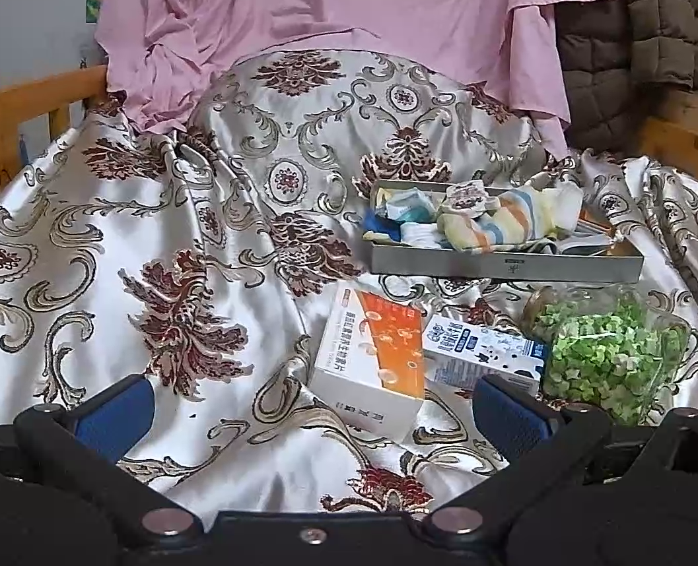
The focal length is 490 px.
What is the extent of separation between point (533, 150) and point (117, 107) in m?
0.79

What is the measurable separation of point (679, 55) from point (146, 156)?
938mm

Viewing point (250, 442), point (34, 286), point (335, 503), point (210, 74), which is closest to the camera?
point (335, 503)

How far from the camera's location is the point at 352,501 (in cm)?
23.3

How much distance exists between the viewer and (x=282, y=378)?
33.0 centimetres

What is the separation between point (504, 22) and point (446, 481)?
1.10 metres

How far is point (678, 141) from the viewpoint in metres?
0.76

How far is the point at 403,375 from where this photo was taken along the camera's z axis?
1.109 ft

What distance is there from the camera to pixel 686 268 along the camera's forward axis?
1.752 feet

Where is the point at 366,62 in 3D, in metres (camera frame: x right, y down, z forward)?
(0.039, -0.424, 0.885)

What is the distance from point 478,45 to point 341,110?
55.6cm

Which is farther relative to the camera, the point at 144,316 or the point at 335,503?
the point at 144,316

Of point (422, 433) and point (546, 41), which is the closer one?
point (422, 433)

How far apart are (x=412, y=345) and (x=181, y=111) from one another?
2.386 feet

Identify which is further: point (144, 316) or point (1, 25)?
point (1, 25)

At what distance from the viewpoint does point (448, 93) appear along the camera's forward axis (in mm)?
850

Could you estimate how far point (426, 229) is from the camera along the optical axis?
621mm

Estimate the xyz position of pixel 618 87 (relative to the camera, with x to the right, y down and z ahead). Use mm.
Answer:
(564, -393, 853)

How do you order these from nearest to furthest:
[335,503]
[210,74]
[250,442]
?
[335,503] < [250,442] < [210,74]

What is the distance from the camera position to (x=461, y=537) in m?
0.06

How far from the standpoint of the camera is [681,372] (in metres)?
0.39

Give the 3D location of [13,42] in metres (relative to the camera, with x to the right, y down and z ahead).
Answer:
(-0.976, -0.702, 1.074)

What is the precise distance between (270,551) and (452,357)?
368mm
